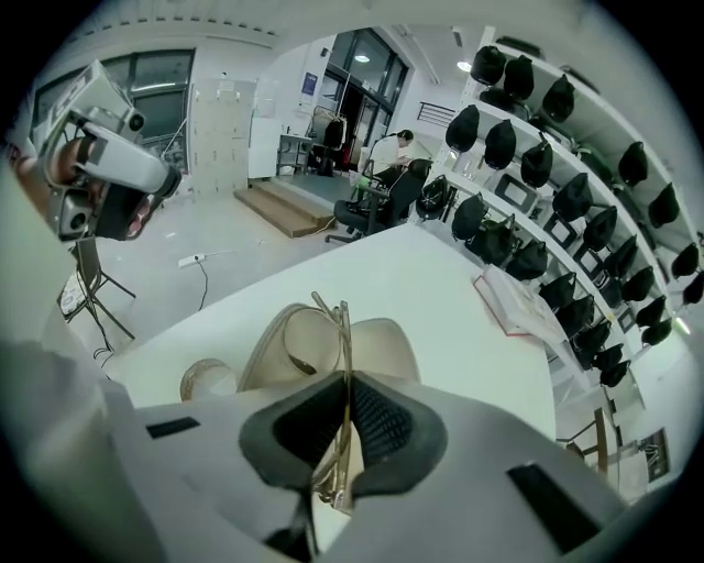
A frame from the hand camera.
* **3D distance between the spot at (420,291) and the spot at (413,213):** 785 mm
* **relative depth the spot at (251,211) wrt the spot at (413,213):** 893 mm
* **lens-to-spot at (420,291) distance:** 307 mm
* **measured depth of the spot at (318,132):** 2712 mm
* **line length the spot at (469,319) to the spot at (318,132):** 4171 mm
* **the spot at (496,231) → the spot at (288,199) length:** 2167 mm
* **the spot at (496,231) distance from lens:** 625 mm
